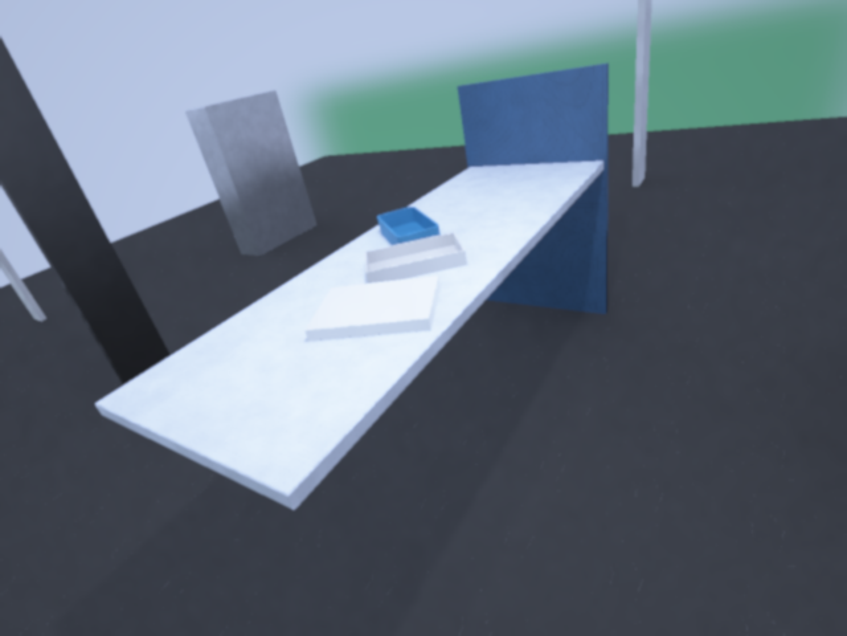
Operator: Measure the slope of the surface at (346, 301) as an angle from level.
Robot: about 0°
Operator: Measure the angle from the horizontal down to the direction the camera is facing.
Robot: about 29°
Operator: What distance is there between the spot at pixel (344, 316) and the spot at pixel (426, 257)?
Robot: about 33 cm
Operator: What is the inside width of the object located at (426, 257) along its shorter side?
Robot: about 13 cm
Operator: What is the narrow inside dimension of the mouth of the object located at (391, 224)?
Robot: about 11 cm
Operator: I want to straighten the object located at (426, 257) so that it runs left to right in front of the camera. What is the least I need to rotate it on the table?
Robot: about 7°
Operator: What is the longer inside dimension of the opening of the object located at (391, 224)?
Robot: about 23 cm
